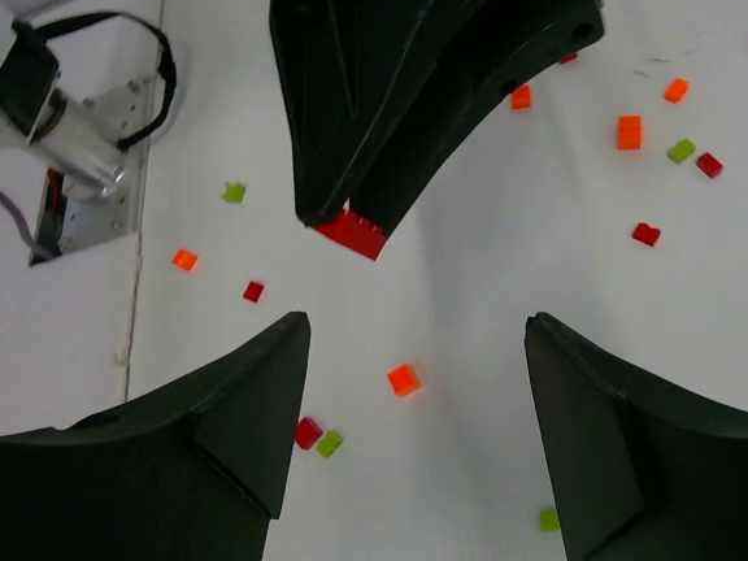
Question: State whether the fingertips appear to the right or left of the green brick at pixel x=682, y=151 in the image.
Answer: left

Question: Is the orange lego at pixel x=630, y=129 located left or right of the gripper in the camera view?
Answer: right

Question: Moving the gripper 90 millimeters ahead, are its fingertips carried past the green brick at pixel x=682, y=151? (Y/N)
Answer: N

